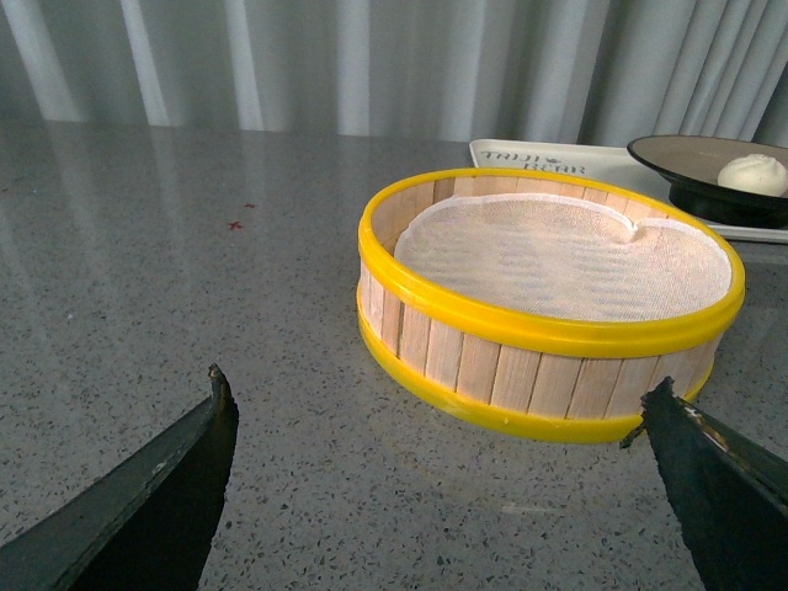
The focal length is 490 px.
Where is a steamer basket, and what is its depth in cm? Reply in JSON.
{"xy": [548, 303], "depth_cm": 29.0}
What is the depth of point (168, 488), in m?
0.073
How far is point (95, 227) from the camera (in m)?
0.418
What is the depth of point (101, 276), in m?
0.348
